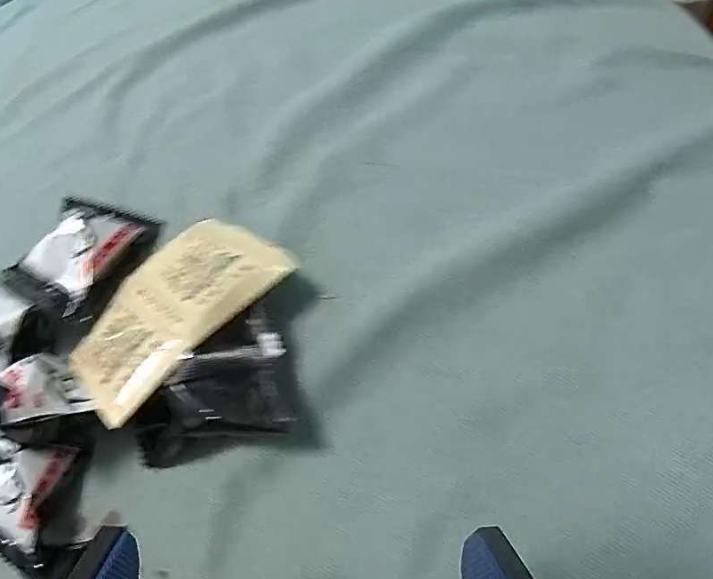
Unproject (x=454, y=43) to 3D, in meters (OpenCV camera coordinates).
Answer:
(0.063, -0.157, 0.317)

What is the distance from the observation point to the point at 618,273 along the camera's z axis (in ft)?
0.735

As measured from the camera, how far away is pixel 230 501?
0.635 ft

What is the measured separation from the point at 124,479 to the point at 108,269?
97mm

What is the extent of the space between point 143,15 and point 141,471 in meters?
0.372

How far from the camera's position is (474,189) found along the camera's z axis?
0.254m

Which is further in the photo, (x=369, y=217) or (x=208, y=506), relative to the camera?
(x=369, y=217)

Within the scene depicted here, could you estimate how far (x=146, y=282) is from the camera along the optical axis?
9.14 inches

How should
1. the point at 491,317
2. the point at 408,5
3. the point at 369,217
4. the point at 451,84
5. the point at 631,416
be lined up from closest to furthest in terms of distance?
the point at 631,416, the point at 491,317, the point at 369,217, the point at 451,84, the point at 408,5

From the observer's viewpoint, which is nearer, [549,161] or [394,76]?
[549,161]

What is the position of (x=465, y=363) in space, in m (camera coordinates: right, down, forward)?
(0.043, 0.028, 0.211)

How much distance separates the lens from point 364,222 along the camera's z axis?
0.822 ft

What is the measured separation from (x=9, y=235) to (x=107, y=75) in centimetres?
14.5

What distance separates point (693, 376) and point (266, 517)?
18.3cm

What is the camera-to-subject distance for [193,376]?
194mm

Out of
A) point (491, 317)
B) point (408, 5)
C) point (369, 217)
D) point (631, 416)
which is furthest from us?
point (408, 5)

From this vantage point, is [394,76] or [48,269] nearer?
[48,269]

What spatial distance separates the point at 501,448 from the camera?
19.2 cm

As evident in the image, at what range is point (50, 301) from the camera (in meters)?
0.220

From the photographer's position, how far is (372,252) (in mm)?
242

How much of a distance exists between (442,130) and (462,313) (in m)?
0.108

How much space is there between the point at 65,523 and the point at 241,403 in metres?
0.100

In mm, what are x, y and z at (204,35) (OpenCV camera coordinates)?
(-102, -187, 356)
